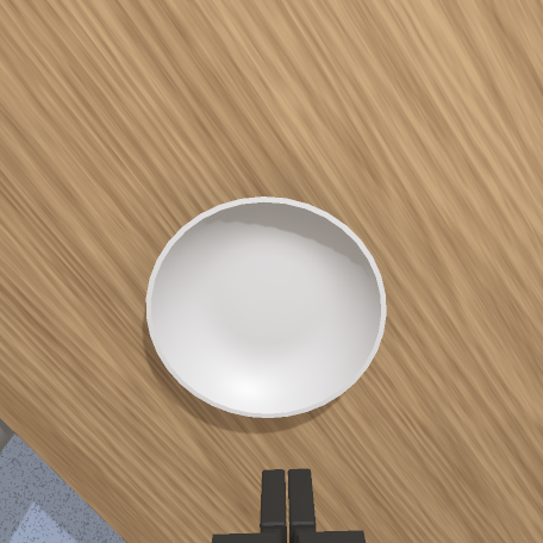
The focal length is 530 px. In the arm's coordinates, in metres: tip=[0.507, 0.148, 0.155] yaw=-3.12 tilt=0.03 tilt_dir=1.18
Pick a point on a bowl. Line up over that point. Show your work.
Bowl: pixel (266, 307)
Spot straight below the gripper: (284, 289)
Error right in the image ~ -0.011 m
Error up in the image ~ -0.012 m
Image right, in the arm's axes = (cos(yaw), sin(yaw)) = (cos(-3.12), sin(-3.12)) = (-1.000, -0.022)
Image up, in the arm's axes = (-sin(yaw), cos(yaw)) = (0.022, -1.000)
Move = error right * image right + error up * image up = -0.011 * (-1.000, -0.022) + (-0.012) * (0.022, -1.000) = (0.011, 0.012) m
Target = tip + move = (0.507, 0.148) + (0.011, 0.012) = (0.518, 0.160) m
Distance to move = sqrt(0.011**2 + 0.012**2) = 0.016 m
Lined up already (within 0.02 m)? 0.016 < 0.02, so yes
